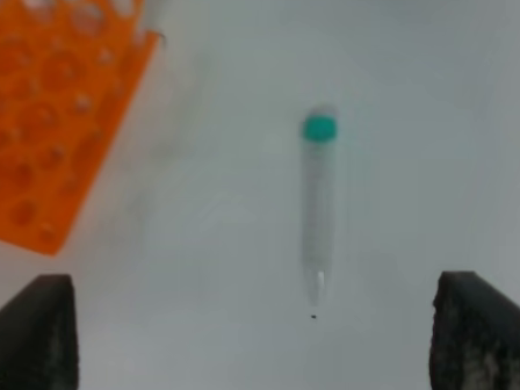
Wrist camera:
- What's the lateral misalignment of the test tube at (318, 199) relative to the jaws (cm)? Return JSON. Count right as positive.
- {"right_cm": 5.3}
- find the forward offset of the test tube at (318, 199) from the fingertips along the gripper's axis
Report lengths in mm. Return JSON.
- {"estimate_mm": 291}
